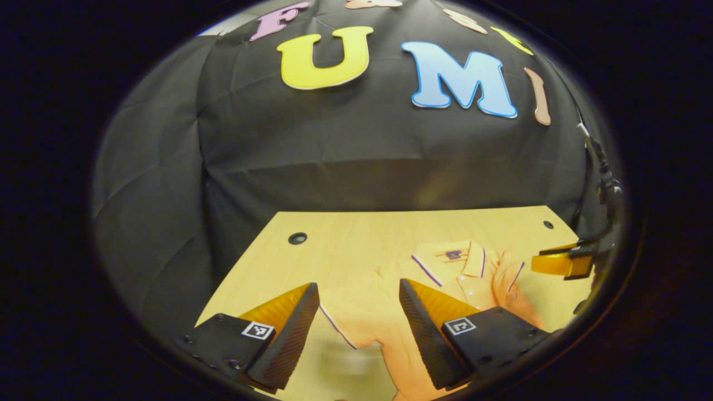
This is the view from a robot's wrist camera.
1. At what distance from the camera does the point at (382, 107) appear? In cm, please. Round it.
45
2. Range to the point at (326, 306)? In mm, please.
272
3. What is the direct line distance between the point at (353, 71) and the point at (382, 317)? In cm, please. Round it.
69
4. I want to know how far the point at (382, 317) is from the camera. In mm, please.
243
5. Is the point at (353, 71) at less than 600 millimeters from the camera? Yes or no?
Yes
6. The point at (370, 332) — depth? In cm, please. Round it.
22
